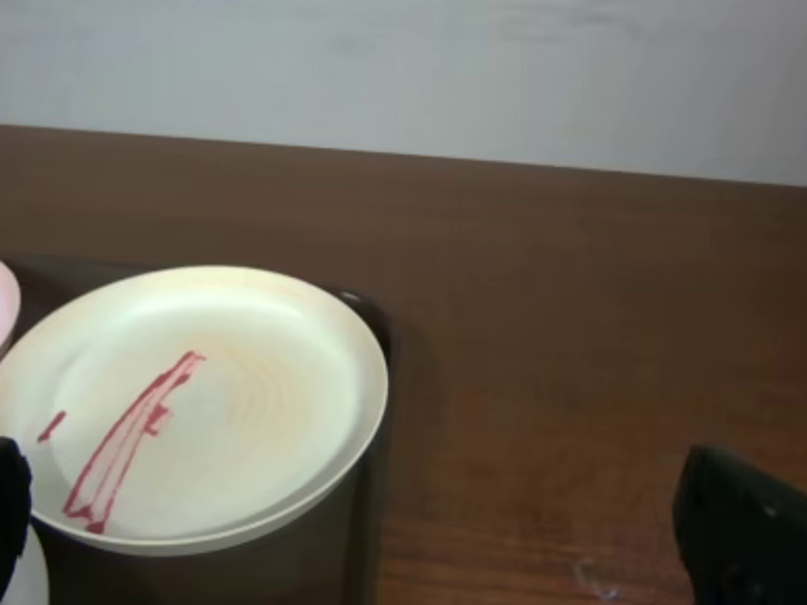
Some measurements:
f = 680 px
The sideways correction needed to align the end effector with the plate seen at (184, 397) is 8 cm left.
To bring the tool in line with the dark tray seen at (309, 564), nudge it left.
The camera sees the dark tray at a depth of 27 cm.
The up/down move of the end effector in its own frame that lines it up with the dark tray is 16 cm down.
